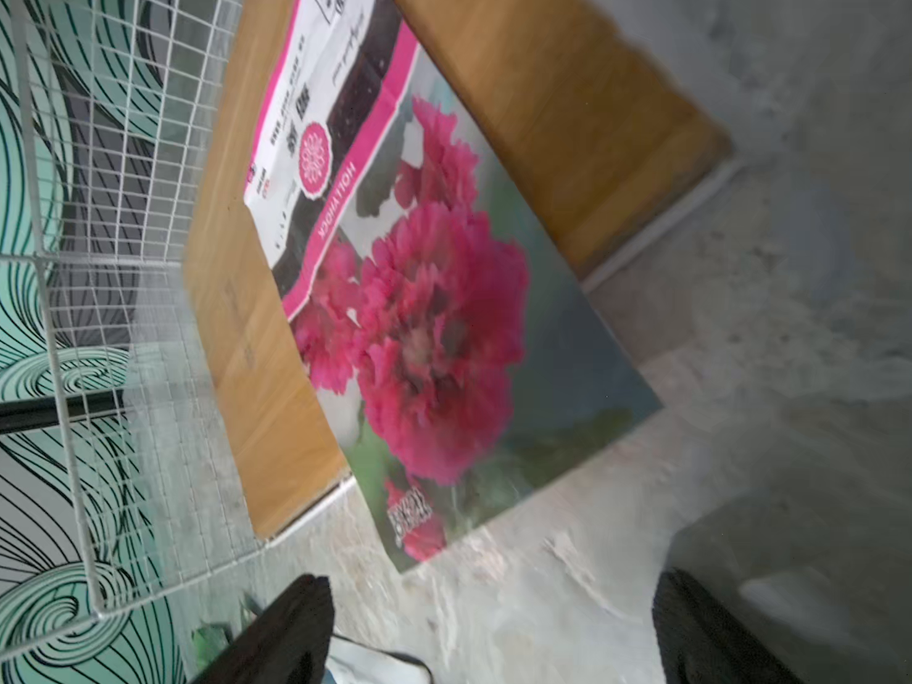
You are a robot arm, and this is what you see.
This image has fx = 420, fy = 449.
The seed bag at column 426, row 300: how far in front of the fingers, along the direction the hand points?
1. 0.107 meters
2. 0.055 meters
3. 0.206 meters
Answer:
2
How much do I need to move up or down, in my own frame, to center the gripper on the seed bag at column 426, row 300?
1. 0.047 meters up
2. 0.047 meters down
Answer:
1
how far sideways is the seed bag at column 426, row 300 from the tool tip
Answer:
0.018 meters to the left
